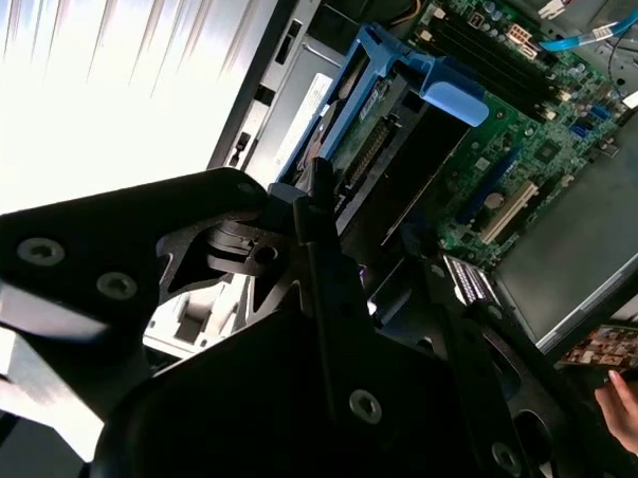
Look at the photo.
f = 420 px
Need the closer of the phone near (x=613, y=346) and the disk near (x=409, y=97) to the camera. Answer in JSON.
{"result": "disk"}

I want to know how far the spot at pixel (x=21, y=322) is from the camera. I need it in inches. Answer in JSON.
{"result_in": 2.6}

Less than 1 inch between the lens and the spot at pixel (x=119, y=224)? Answer in JSON.
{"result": false}

The spot at pixel (x=520, y=357) or the spot at pixel (x=285, y=84): which one is nearer the camera? Answer in JSON.
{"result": "spot at pixel (x=520, y=357)"}

Depth reading at the spot at pixel (x=478, y=173) (inches)? Answer in JSON.
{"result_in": 17.9}

